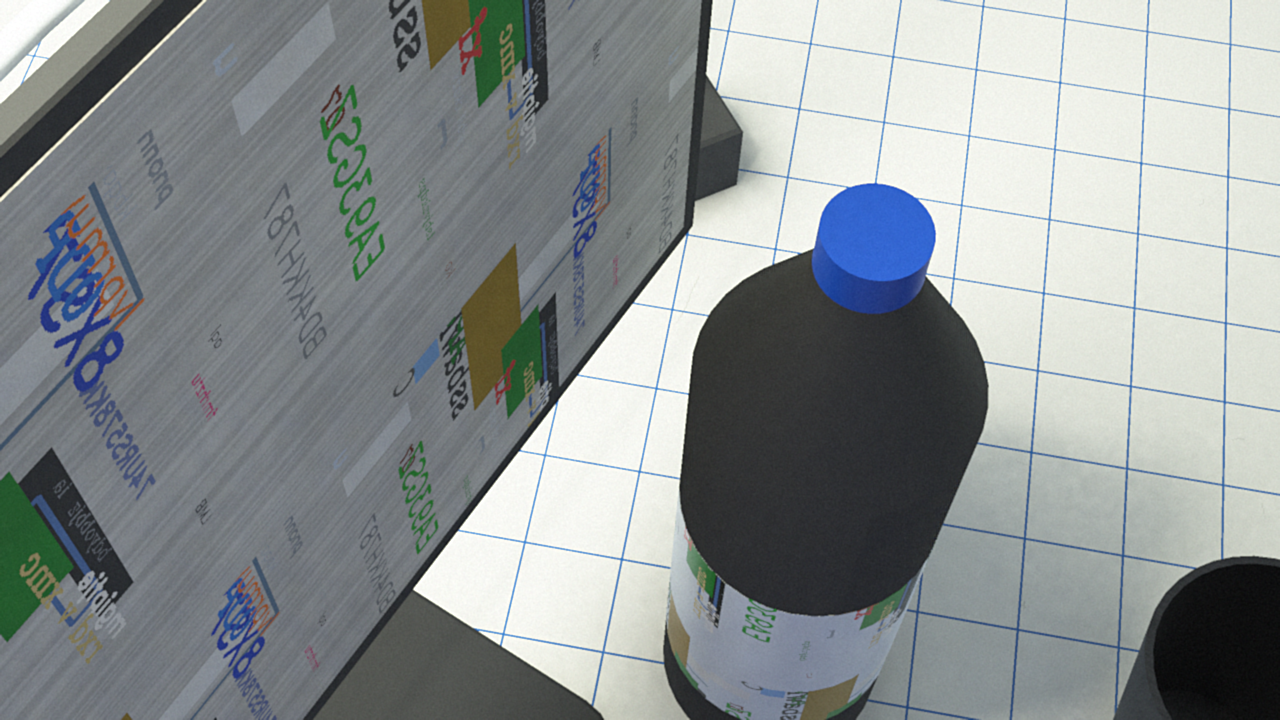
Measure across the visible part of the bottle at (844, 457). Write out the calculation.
Physical span: about 8.5 cm
Endpoints: (683, 441), (966, 469)
Span in the image = sqrt((966 - 683)^2 + (469 - 441)^2) = 284 px
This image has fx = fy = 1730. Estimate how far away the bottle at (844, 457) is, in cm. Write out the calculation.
Depth = focal length * physical span / span in the image = 1730 * 8.5 / 284 = 51.8 cm
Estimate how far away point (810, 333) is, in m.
0.46
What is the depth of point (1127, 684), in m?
0.65
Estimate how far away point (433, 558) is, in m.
0.61
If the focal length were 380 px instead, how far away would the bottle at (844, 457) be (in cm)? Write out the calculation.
Depth = focal length * physical span / span in the image = 380 * 8.5 / 284 = 11.4 cm
